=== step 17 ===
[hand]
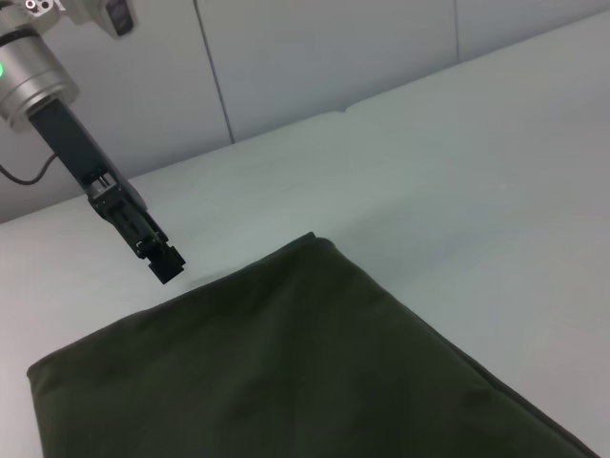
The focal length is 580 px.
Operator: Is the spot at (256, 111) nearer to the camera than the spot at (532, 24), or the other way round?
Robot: The spot at (256, 111).
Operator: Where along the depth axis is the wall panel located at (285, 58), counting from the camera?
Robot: 79.0 centimeters.
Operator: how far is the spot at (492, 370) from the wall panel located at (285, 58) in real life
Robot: 56.6 centimeters.
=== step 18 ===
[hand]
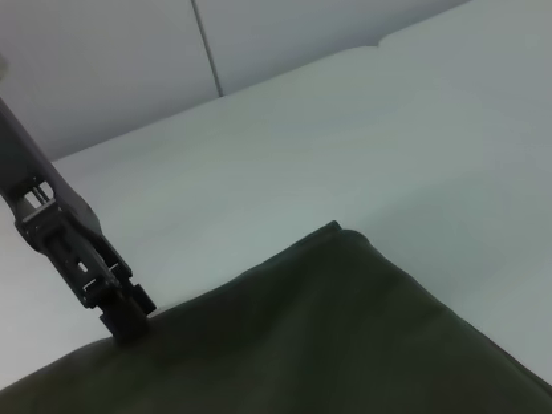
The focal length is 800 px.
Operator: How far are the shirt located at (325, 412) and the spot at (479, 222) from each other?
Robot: 17.2 centimeters.
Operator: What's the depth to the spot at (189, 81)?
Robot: 79.0 centimeters.
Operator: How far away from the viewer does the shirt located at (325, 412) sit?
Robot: 37.1 centimeters.
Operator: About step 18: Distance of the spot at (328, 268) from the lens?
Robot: 46.3 centimeters.
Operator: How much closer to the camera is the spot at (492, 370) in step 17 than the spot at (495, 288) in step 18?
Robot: 7.8 centimeters.
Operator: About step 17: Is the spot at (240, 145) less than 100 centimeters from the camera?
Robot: Yes.
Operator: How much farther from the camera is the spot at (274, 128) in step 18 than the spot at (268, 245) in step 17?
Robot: 16.6 centimeters.
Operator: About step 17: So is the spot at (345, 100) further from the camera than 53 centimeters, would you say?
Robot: Yes.
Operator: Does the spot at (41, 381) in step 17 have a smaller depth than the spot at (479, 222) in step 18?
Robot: Yes.
